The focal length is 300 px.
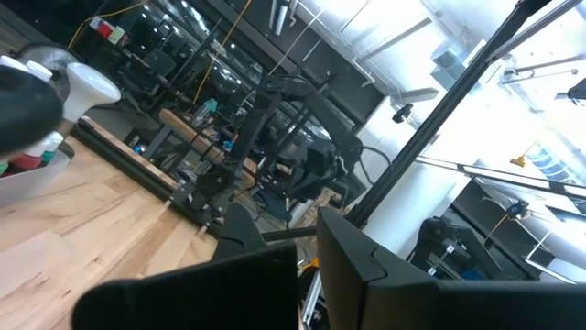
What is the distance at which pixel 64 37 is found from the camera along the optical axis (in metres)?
3.579

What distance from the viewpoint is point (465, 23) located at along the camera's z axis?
8.550ft

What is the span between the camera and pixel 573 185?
2.780 metres

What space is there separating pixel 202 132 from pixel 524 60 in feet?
9.242

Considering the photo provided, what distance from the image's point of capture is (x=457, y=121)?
349.1 centimetres

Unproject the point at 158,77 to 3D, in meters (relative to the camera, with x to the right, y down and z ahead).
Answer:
(-1.703, -1.131, 3.684)

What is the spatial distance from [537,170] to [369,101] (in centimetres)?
221.1

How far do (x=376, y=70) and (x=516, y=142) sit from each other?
2.016 m

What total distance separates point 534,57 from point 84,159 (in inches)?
127.36

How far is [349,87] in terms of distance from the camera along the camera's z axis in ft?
14.427

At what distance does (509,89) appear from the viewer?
2.874 m

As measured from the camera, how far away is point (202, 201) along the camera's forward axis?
73.9cm

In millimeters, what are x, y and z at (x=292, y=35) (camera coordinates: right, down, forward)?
(-38, -1909, 4254)

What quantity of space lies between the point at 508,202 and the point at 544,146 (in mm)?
1666

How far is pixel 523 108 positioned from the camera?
2.870m

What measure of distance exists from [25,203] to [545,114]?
3643 millimetres

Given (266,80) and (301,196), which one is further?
(266,80)

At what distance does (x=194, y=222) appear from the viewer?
2.434ft

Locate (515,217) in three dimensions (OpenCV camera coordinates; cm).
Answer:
(312.7, 70.2, 415.6)

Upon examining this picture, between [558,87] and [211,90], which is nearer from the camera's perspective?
[558,87]

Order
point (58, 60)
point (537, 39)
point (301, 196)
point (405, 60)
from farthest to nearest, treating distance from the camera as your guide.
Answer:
1. point (405, 60)
2. point (58, 60)
3. point (537, 39)
4. point (301, 196)

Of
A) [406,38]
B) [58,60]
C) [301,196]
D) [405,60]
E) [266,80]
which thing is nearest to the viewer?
[301,196]

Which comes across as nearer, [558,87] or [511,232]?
[558,87]
